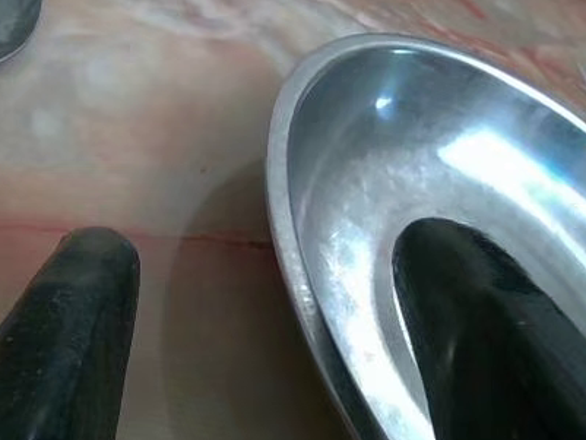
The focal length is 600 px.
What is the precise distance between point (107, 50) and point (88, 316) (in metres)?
0.120

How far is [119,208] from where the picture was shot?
135mm

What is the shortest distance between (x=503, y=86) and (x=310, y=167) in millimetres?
84

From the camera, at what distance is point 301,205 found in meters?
0.158

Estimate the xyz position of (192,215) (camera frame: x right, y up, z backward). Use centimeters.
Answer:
(-2.5, 0.1, -14.5)

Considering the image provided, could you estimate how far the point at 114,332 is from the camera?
0.241ft

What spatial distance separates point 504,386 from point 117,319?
0.048 metres

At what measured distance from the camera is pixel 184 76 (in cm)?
17.6

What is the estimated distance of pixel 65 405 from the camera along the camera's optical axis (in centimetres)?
5.8

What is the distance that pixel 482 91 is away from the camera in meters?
0.204

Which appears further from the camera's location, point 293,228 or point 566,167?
point 566,167

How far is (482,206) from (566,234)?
35mm

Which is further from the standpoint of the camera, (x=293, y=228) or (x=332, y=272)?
(x=332, y=272)

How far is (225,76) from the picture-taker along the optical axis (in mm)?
186

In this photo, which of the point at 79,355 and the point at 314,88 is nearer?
the point at 79,355

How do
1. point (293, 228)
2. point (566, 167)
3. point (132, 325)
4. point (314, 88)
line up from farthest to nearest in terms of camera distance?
point (566, 167)
point (314, 88)
point (293, 228)
point (132, 325)

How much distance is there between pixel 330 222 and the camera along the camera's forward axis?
0.540 feet

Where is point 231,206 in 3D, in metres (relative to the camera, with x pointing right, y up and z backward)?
(-0.016, 0.003, -0.153)

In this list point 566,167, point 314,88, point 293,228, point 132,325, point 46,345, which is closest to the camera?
point 46,345

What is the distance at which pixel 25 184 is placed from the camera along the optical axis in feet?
0.413

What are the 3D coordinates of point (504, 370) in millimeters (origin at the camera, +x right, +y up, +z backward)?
(24, -17, -70)

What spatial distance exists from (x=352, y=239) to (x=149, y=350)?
0.230ft

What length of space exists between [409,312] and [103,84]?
0.348ft
